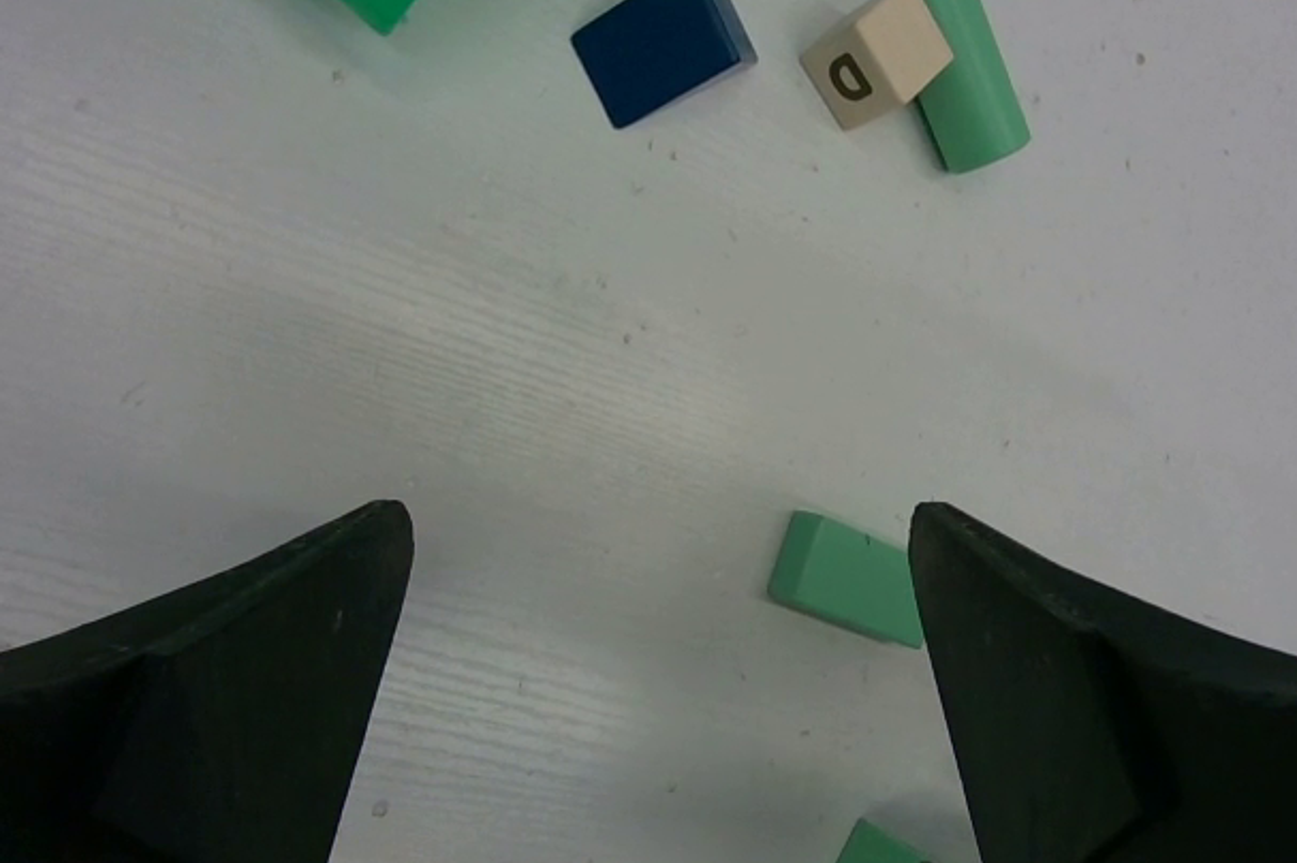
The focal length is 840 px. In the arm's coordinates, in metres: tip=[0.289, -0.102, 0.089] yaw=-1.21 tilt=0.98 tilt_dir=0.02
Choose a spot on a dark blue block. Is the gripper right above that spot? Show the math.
Dark blue block: pixel (672, 37)
Where the gripper would land: (515, 530)
Gap right in the picture ≈ 0.034 m
Gap up in the picture ≈ 0.137 m
Picture right, in the arm's axes = (cos(yaw), sin(yaw)) = (cos(-1.21), sin(-1.21)) = (0.353, -0.936)
Picture up, in the arm's axes = (-sin(yaw), cos(yaw)) = (0.936, 0.353)
Move = gap right × picture right + gap up × picture up = 0.034 × (0.353, -0.936) + 0.137 × (0.936, 0.353) = (0.140, 0.017) m
Target = tip + move = (0.289, -0.102) + (0.140, 0.017) = (0.429, -0.085) m
Distance to move = √(0.140² + 0.017²) = 0.141 m
Lined up (within 0.02 m)? 0.141 ≥ 0.02, so no
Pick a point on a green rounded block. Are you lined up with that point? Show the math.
Green rounded block: pixel (971, 105)
Where the gripper would land: (515, 530)
Gap right in the picture ≈ 0.142 m
Gap up in the picture ≈ 0.138 m
Picture right, in the arm's axes = (cos(yaw), sin(yaw)) = (cos(-1.21), sin(-1.21)) = (0.353, -0.936)
Picture up, in the arm's axes = (-sin(yaw), cos(yaw)) = (0.936, 0.353)
Move = gap right × picture right + gap up × picture up = 0.142 × (0.353, -0.936) + 0.138 × (0.936, 0.353) = (0.179, -0.084) m
Target = tip + move = (0.289, -0.102) + (0.179, -0.084) = (0.468, -0.186) m
Distance to move = √(0.179² + (-0.084)²) = 0.198 m
Lined up (within 0.02 m)? 0.198 ≥ 0.02, so no
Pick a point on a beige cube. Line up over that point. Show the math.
Beige cube: pixel (870, 65)
Where the gripper would land: (515, 530)
Gap right in the picture ≈ 0.099 m
Gap up in the picture ≈ 0.141 m
Picture right, in the arm's axes = (cos(yaw), sin(yaw)) = (cos(-1.21), sin(-1.21)) = (0.353, -0.936)
Picture up, in the arm's axes = (-sin(yaw), cos(yaw)) = (0.936, 0.353)
Move = gap right × picture right + gap up × picture up = 0.099 × (0.353, -0.936) + 0.141 × (0.936, 0.353) = (0.167, -0.043) m
Target = tip + move = (0.289, -0.102) + (0.167, -0.043) = (0.456, -0.145) m
Distance to move = √(0.167² + (-0.043)²) = 0.172 m
Lined up before the move (within 0.02 m)? 0.172 ≥ 0.02, so no
